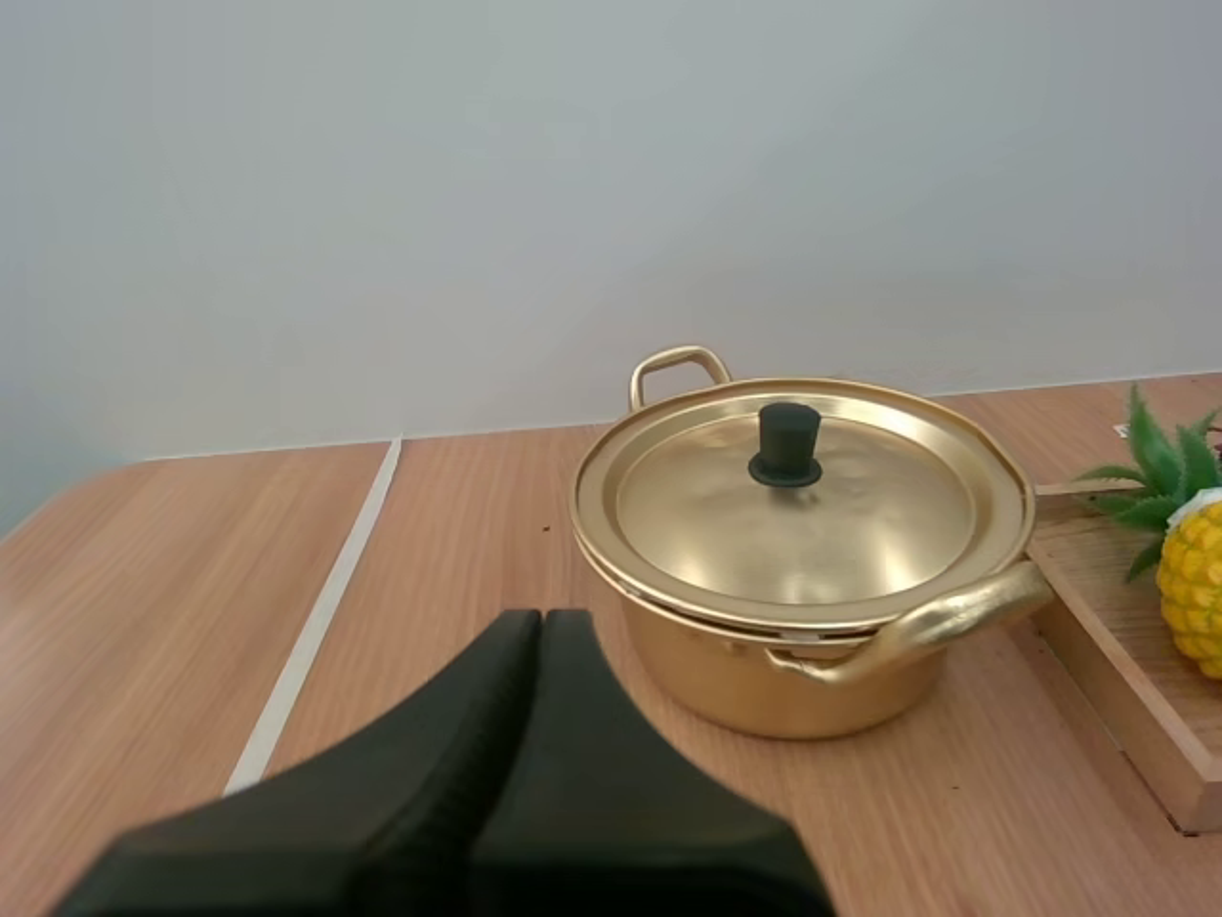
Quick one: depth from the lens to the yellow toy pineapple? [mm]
The yellow toy pineapple appears at a camera distance of 253 mm.

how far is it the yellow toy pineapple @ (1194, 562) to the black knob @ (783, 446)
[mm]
The 3D distance between the yellow toy pineapple and the black knob comes to 144 mm.

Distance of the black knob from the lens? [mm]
The camera is separated from the black knob by 268 mm.

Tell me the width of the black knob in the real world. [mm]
The span of the black knob from edge to edge is 20 mm.

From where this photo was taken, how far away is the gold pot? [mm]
Relative to the camera, the gold pot sits at a depth of 243 mm.

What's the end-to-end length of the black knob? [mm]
The maximum extent of the black knob is roughly 32 mm.

